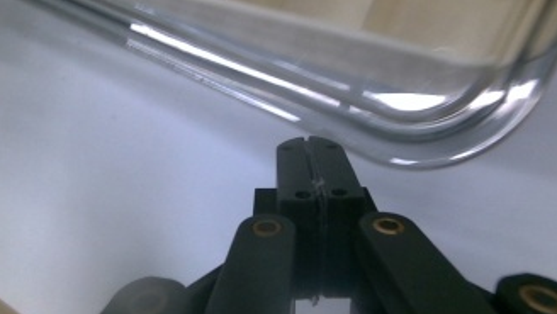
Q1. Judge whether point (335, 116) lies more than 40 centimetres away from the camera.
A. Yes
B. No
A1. B.

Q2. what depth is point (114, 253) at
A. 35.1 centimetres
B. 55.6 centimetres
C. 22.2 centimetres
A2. C.

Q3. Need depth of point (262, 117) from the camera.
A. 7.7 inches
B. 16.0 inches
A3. A.

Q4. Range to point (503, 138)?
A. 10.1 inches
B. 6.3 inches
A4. B.

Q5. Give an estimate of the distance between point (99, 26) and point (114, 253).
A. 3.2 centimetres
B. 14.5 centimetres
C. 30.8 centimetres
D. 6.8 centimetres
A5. B.

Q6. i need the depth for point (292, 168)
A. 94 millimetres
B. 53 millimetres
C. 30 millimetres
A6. A.

